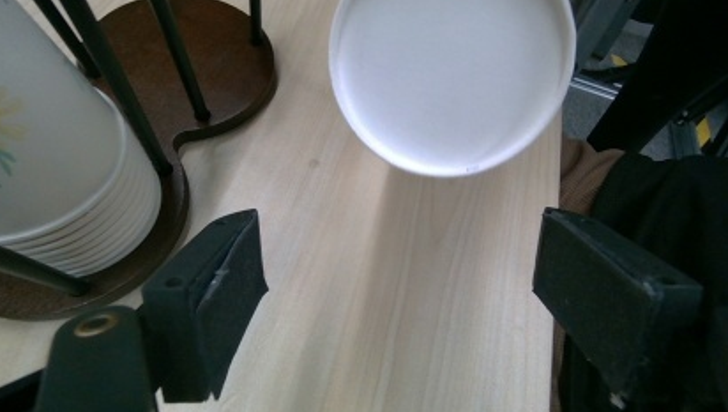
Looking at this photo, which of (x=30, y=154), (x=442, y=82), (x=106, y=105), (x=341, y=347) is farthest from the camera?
(x=341, y=347)

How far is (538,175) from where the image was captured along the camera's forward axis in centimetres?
24.7

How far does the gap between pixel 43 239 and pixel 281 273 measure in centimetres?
9.5

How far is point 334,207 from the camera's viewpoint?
21.1 cm

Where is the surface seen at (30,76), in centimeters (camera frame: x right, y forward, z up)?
(-9.0, 10.2, 3.5)

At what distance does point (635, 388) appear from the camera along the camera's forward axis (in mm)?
67

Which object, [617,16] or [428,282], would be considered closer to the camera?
[617,16]

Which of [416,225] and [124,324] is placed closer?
[124,324]

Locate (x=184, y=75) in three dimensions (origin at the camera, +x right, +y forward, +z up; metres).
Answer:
(-0.083, 0.177, 0.061)

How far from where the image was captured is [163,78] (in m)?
0.215

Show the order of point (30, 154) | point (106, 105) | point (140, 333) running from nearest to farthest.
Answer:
point (140, 333) < point (30, 154) < point (106, 105)

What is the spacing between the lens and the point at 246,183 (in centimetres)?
20.8

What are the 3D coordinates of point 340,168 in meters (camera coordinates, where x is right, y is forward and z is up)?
(-0.014, 0.222, 0.021)

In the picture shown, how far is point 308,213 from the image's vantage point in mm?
207

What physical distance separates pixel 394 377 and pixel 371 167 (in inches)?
4.49

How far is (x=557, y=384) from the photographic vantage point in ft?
0.870

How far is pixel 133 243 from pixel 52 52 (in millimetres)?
84

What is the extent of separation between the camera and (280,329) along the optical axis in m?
0.179

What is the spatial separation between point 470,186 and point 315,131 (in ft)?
0.327

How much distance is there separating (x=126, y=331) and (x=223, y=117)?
0.171 meters

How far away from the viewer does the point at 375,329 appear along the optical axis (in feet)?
0.614

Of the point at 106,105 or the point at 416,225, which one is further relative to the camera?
the point at 416,225

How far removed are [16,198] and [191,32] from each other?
15.8 centimetres
